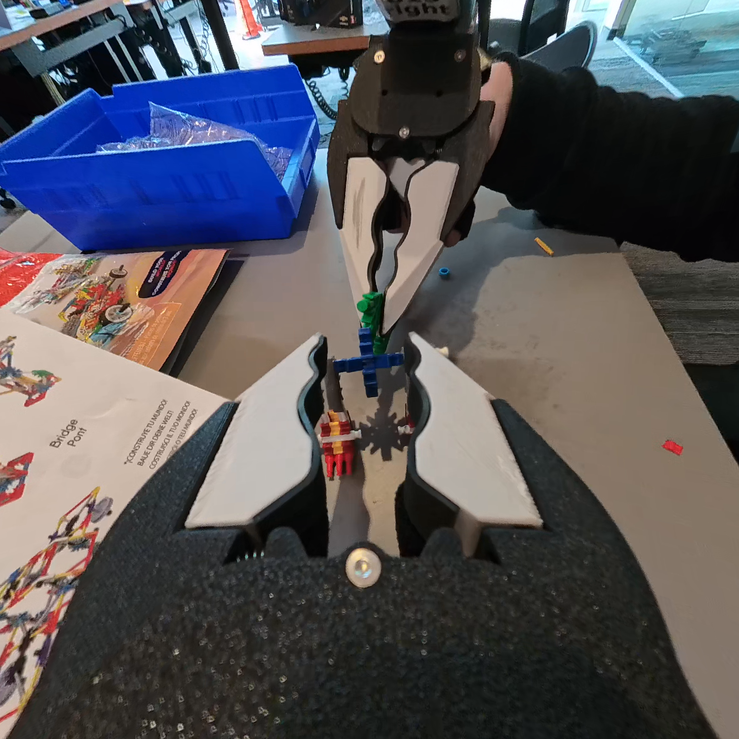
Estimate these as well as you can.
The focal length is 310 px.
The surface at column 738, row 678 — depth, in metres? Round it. Around 0.14 metres.
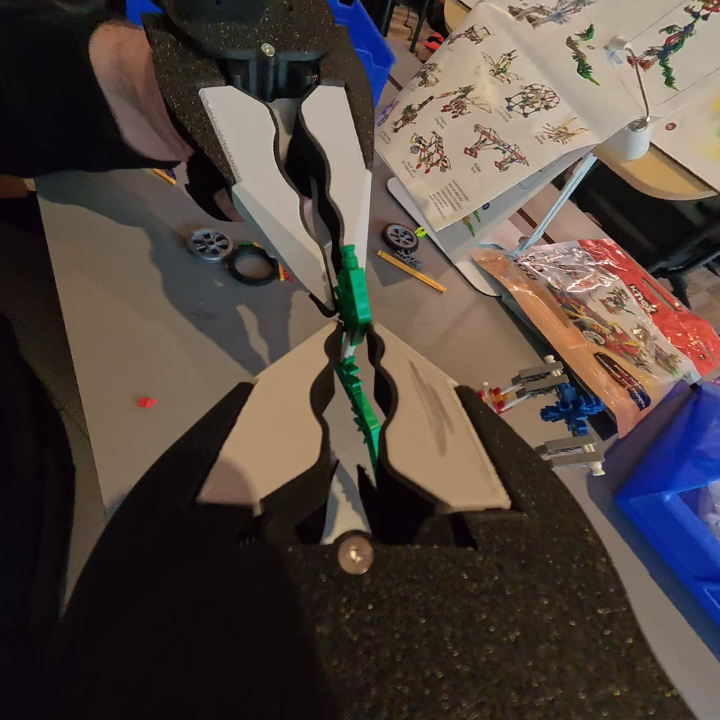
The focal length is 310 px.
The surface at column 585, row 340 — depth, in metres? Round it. Around 0.35 metres.
